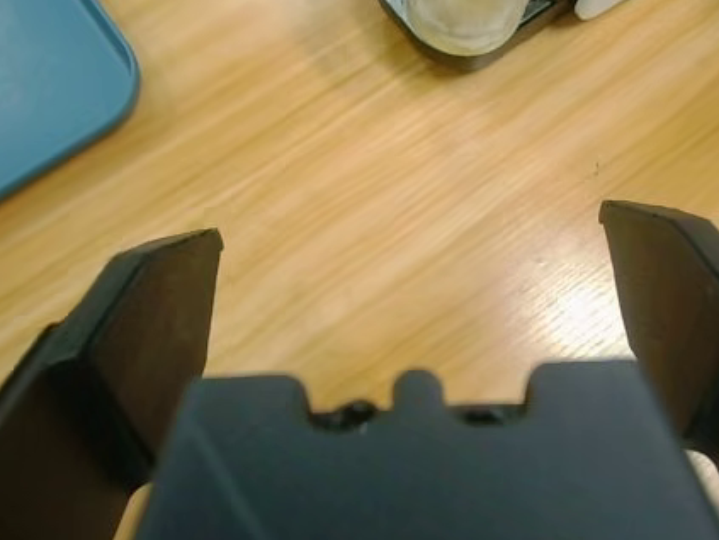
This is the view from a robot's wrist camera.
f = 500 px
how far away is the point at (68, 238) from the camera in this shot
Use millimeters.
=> Its depth is about 273 mm.
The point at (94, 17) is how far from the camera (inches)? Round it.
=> That's 12 in.
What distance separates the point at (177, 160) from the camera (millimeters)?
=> 280 mm or so.
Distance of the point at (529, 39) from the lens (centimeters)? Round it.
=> I'd say 29 cm.
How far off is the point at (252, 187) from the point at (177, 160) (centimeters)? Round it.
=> They're about 4 cm apart.
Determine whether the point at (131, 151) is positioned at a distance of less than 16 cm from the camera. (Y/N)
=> N
